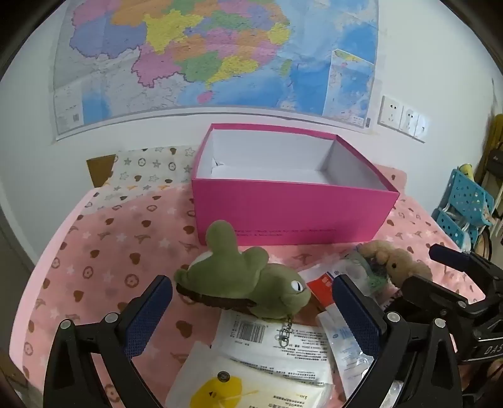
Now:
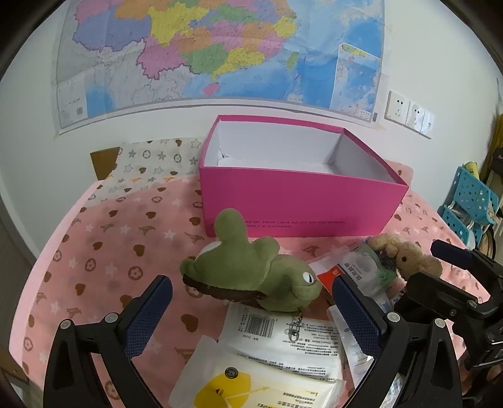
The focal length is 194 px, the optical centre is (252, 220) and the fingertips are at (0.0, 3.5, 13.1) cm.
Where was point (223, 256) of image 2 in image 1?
[214, 266]
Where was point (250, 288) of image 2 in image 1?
[241, 296]
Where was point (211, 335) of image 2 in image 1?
[204, 341]
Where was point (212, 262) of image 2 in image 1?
[204, 272]
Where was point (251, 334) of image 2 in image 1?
[243, 339]
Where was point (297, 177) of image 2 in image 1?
[289, 187]
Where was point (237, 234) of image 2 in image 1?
[227, 245]
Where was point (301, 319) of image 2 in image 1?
[290, 326]
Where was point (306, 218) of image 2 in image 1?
[297, 227]
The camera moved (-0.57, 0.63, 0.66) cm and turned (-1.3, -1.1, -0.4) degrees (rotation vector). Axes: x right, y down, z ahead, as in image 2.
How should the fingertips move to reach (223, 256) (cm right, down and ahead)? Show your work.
Same point in image 1: (214, 266)
Lens distortion: small
Corrected for the turn = (214, 266) rotated by (1.3, 1.1, 0.4) degrees = (218, 261)
Disparity in x = 218 − 223 = -5 px, too small to triangulate
Estimated depth ≈ 15.2 cm
Right of the camera = (x − centre x) × depth ÷ focal length = (223 − 252) × 15.2 ÷ 194 = -2.3 cm
Down from the camera = (y − centre y) × depth ÷ focal length = (256 − 220) × 15.2 ÷ 194 = 2.8 cm
Offset = (right, down, depth) − fingertips = (-2.3, 2.8, 15.2) − (0.0, 3.5, 13.1) = (-2.3, -0.7, 2.1) cm
Between the fingers? no
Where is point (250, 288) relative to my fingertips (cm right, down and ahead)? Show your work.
Same point in image 1: (241, 296)
Lens distortion: small
Corrected for the turn = (241, 296) rotated by (1.3, 1.1, 0.4) degrees = (244, 291)
Disparity in x = 244 − 250 = -6 px, too small to triangulate
Estimated depth ≈ 15.7 cm
Right of the camera ≈ -0.1 cm
Down from the camera ≈ 5.7 cm
Offset = (right, down, depth) − fingertips = (-0.1, 5.7, 15.7) − (0.0, 3.5, 13.1) = (-0.1, 2.2, 2.6) cm
Between the fingers? no
